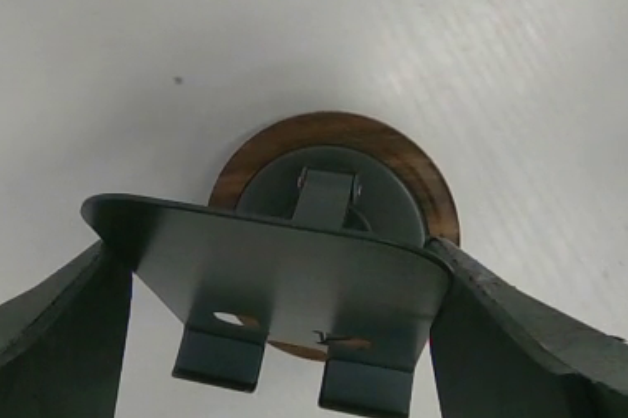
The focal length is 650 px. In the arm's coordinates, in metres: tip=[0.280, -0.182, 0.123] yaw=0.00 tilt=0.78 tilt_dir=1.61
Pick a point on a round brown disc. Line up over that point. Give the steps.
Round brown disc: pixel (341, 129)
Where the gripper would land: (280, 251)
Error right in the picture ≈ 0.017 m
Error up in the picture ≈ 0.025 m
Picture right, in the arm's axes = (cos(yaw), sin(yaw)) = (cos(0.00), sin(0.00)) = (1.000, 0.000)
Picture up, in the arm's axes = (-sin(yaw), cos(yaw)) = (0.000, 1.000)
Move = error right * picture right + error up * picture up = 0.017 * (1.000, 0.000) + 0.025 * (0.000, 1.000) = (0.017, 0.025) m
New position = tip + move = (0.280, -0.182) + (0.017, 0.025) = (0.297, -0.157) m
Length of the move = sqrt(0.017^2 + 0.025^2) = 0.030 m
Lined up to begin with (within 0.02 m)? 0.030 >= 0.02, so no
